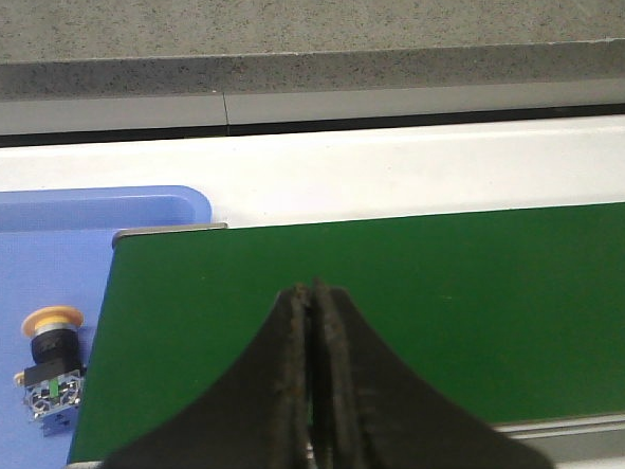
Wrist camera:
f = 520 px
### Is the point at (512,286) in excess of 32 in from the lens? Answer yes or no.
No

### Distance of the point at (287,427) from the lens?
Maybe 6.2 cm.

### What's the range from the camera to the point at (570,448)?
Approximately 32.2 cm.

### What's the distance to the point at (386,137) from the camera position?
53.6 cm.

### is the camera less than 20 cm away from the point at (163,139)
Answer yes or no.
No

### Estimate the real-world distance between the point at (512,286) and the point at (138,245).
I'd say 24.7 cm.

